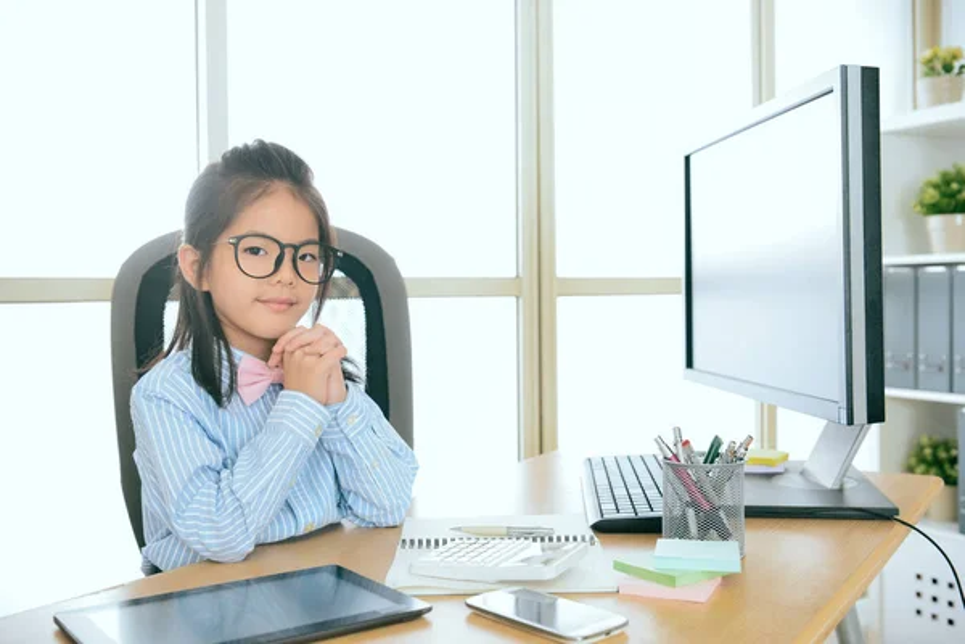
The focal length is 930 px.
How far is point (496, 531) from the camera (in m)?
1.018
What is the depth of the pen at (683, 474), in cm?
97.4
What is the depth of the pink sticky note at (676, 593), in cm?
85.1
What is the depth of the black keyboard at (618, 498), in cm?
120.0
